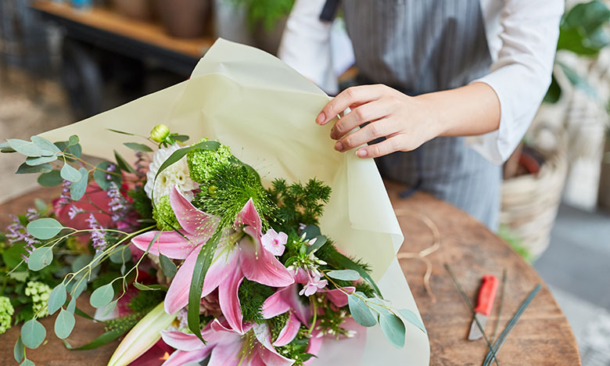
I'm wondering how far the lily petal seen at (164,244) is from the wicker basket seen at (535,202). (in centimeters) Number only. 146.2
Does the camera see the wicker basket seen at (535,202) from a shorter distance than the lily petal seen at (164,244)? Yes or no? no
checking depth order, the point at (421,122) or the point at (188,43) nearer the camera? point at (421,122)
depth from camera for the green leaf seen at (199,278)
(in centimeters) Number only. 84.8
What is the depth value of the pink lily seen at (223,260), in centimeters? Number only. 89.4
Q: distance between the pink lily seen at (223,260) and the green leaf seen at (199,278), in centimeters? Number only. 5.4
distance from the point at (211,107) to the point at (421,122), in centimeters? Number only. 27.3
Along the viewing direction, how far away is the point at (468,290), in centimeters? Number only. 110.9
